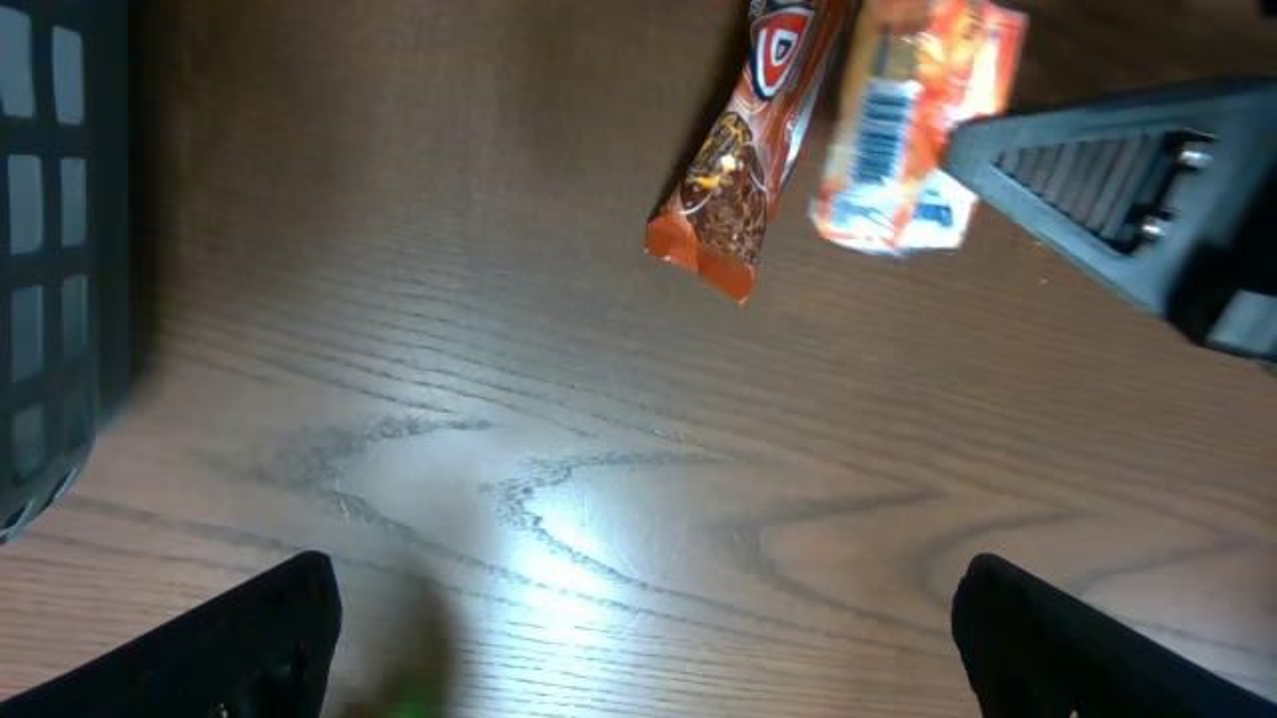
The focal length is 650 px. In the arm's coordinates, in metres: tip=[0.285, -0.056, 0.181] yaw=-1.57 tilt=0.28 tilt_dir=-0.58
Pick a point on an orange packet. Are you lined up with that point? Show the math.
Orange packet: at (707, 228)
Where the gripper would land: (571, 342)
Offset right in the picture ≈ 0.052 m
Offset up in the picture ≈ 0.049 m
Picture right, in the arm's axes = (cos(yaw), sin(yaw)) = (cos(-1.57), sin(-1.57)) = (0.001, -1.000)
Picture up, in the arm's axes = (-sin(yaw), cos(yaw)) = (1.000, 0.001)
Move = offset right × picture right + offset up × picture up = 0.052 × (0.001, -1.000) + 0.049 × (1.000, 0.001) = (0.049, -0.052) m
Goal = tip + move = (0.285, -0.056) + (0.049, -0.052) = (0.334, -0.108) m
Length of the move = √(0.049² + (-0.052)²) = 0.071 m
Lined up (within 0.02 m)? 0.071 ≥ 0.02, so no
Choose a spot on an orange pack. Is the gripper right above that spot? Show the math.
Orange pack: at (932, 60)
Where the gripper would land: (571, 342)
Offset right in the picture ≈ 0.127 m
Offset up in the picture ≈ 0.109 m
Picture right, in the arm's axes = (cos(yaw), sin(yaw)) = (cos(-1.57), sin(-1.57)) = (0.001, -1.000)
Picture up, in the arm's axes = (-sin(yaw), cos(yaw)) = (1.000, 0.001)
Move = offset right × picture right + offset up × picture up = 0.127 × (0.001, -1.000) + 0.109 × (1.000, 0.001) = (0.109, -0.127) m
Goal = tip + move = (0.285, -0.056) + (0.109, -0.127) = (0.394, -0.183) m
Length of the move = √(0.109² + (-0.127)²) = 0.167 m
Lined up (within 0.02 m)? 0.167 ≥ 0.02, so no
